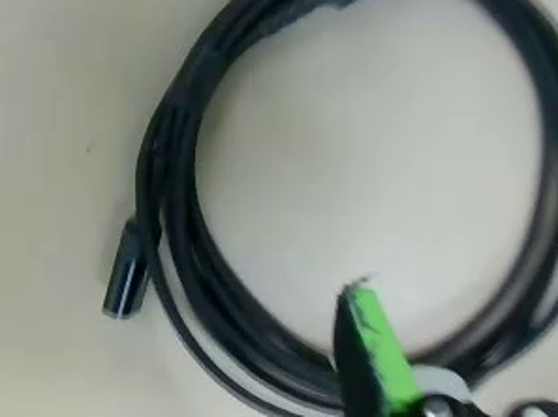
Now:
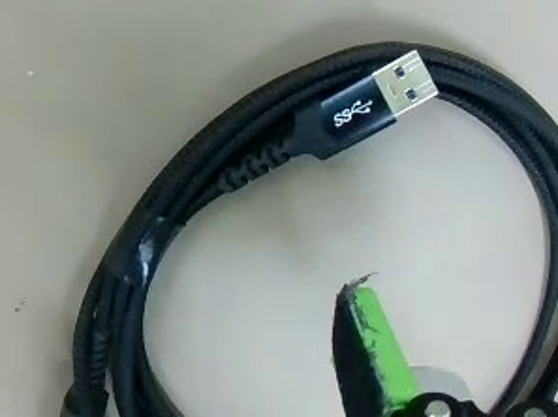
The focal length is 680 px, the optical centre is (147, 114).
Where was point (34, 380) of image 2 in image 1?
[98, 220]
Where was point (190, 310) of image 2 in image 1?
[235, 154]
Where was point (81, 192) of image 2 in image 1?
[149, 45]
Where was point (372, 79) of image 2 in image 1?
out of view
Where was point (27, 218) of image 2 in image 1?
[104, 67]
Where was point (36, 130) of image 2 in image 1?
out of view
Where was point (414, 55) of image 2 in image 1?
out of view
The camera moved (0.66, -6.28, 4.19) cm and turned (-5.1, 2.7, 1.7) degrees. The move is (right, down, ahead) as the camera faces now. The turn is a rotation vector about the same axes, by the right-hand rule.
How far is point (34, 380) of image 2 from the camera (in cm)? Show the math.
Match in image 1: (98, 220)
Lens distortion: too large to triangulate
Estimated depth ≈ 19.0 cm
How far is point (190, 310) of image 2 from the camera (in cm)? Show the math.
Match in image 1: (235, 154)
Lens distortion: too large to triangulate
Estimated depth ≈ 18.5 cm
